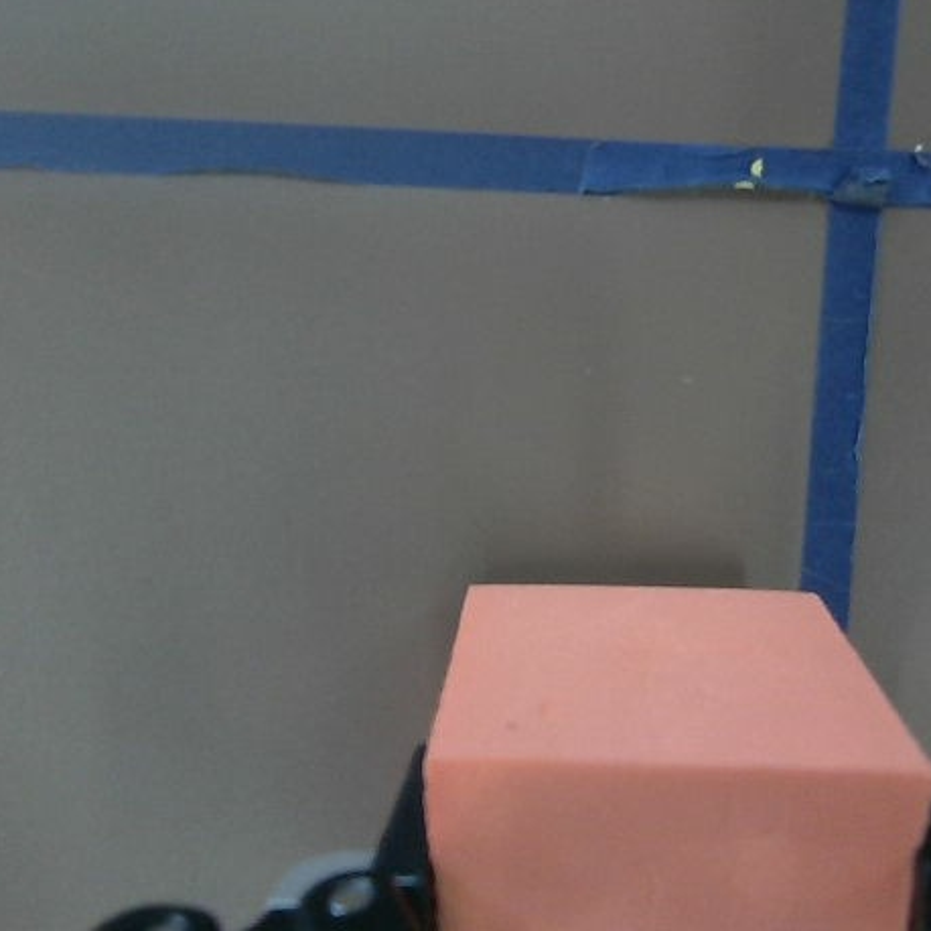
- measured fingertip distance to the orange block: 4.5cm
